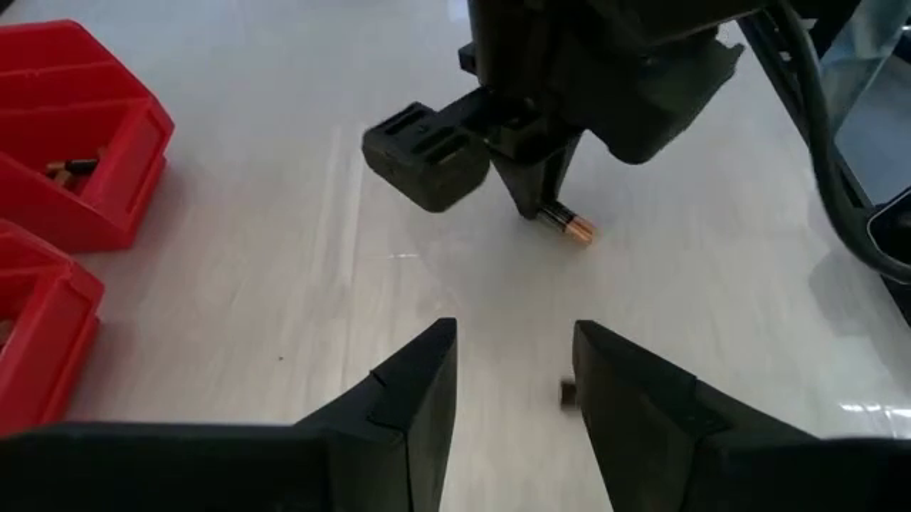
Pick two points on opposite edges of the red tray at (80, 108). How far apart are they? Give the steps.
Real size ~ 13.1 cm
Opposite edges: (86, 32), (86, 251)
Apparent size = 251 - 32 = 219 px
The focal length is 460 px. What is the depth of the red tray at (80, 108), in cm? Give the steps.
Distance from the camera = focal length * real size / apparent size = 460 * 13.1 / 219 = 27.5 cm
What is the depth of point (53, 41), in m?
0.269
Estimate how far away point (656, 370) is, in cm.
7.7
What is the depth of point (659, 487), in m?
0.066
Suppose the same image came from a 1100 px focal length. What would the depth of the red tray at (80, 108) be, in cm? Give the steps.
Distance from the camera = focal length * real size / apparent size = 1100 * 13.1 / 219 = 65.8 cm
